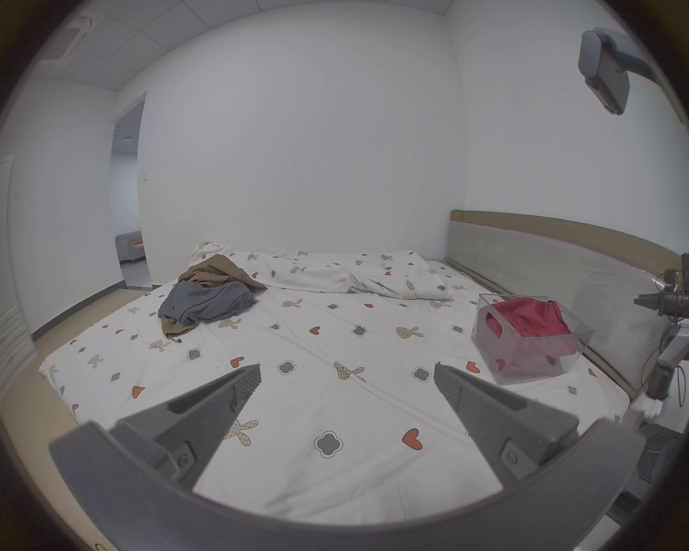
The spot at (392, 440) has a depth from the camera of 25.5 centimeters.
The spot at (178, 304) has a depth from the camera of 53.2 centimeters.
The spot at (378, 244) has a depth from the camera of 135.7 centimeters.
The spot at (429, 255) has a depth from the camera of 139.9 centimeters.
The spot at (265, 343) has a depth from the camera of 50.8 centimeters.
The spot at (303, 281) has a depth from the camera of 90.7 centimeters.
